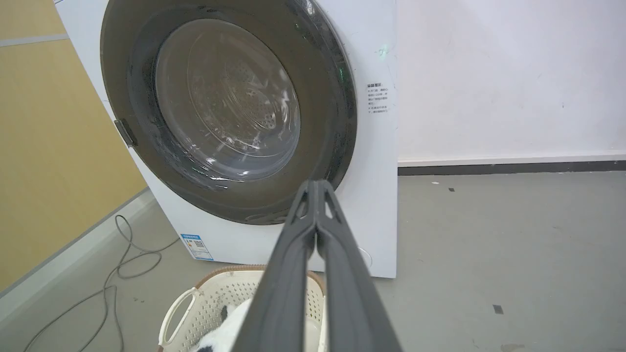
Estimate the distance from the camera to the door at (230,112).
~503 millimetres
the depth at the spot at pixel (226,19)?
~360 millimetres
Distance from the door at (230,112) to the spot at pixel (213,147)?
~104 millimetres
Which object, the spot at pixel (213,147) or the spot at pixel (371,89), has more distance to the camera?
The spot at pixel (213,147)
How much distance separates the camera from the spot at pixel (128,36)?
~387 millimetres
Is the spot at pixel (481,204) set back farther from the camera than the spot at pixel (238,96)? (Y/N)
Y
